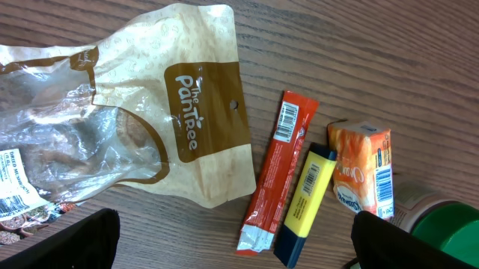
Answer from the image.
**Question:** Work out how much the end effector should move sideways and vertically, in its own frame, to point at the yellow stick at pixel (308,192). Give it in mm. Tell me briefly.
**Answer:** Move 62 mm right and 64 mm down.

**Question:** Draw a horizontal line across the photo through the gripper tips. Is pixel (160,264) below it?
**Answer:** Yes.

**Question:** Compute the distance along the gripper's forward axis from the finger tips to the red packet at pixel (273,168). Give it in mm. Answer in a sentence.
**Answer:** In the gripper's forward direction, the gap from the tips to the red packet at pixel (273,168) measures 108 mm.

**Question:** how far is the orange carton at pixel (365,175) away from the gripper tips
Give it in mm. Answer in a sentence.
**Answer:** The separation between the fingertips and the orange carton at pixel (365,175) measures 131 mm.

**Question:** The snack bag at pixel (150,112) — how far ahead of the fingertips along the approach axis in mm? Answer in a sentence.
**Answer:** Along the tool axis, the snack bag at pixel (150,112) sits beyond the tool tip by 88 mm.

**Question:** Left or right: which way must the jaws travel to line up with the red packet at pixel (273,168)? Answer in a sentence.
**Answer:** The side of the gripper that the red packet at pixel (273,168) is on is the right.

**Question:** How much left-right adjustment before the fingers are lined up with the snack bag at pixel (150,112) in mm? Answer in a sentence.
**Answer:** Measured sideways from the fingers, the position of the snack bag at pixel (150,112) is 61 mm left.

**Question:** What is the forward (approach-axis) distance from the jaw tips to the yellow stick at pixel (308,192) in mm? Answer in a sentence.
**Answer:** The approach-axis offset between the TCP and the yellow stick at pixel (308,192) is 100 mm.

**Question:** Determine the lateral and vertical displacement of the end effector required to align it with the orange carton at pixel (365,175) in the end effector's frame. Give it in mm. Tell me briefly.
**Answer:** Move 96 mm right and 34 mm down.

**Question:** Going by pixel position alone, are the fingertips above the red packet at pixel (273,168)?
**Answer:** No.

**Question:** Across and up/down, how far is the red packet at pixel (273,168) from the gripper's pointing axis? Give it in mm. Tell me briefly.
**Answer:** Move 31 mm right and 44 mm down.

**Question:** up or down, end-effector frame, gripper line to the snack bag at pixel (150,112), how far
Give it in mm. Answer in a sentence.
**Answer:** In the end effector frame, the vertical misalignment between the approach axis and the snack bag at pixel (150,112) is 14 mm up.

